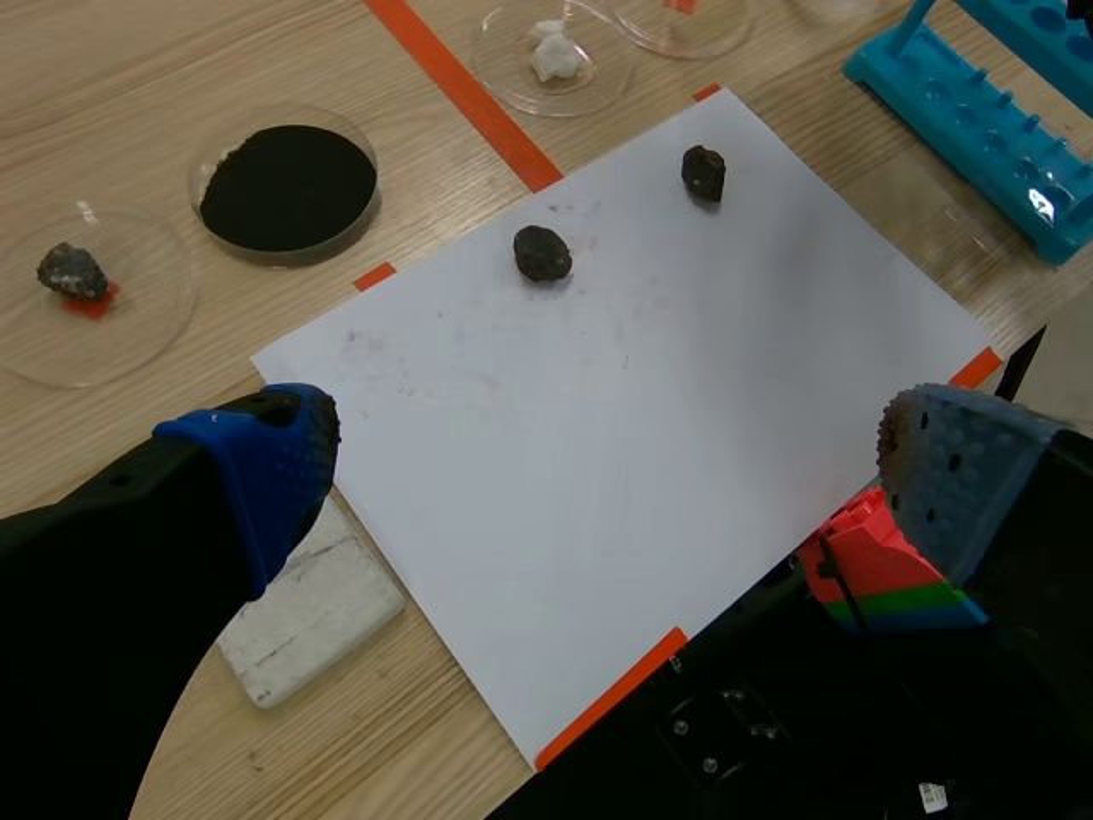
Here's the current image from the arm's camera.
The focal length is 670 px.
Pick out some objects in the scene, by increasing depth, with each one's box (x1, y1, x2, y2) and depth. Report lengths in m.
1. dark brown rock: [38, 243, 109, 302]; 0.288 m
2. clear petri dish: [0, 198, 196, 388]; 0.295 m
3. white paper sheet: [254, 92, 989, 760]; 0.303 m
4. dark brown rock: [514, 226, 572, 282]; 0.317 m
5. black powder dish: [191, 106, 377, 266]; 0.333 m
6. clear petri dish: [188, 102, 381, 268]; 0.338 m
7. dark brown rock: [681, 145, 726, 203]; 0.344 m
8. blue test tube rack: [845, 0, 1093, 265]; 0.366 m
9. white rock: [531, 32, 581, 82]; 0.372 m
10. clear petri dish: [471, 0, 632, 116]; 0.380 m
11. white rock: [528, 19, 564, 44]; 0.382 m

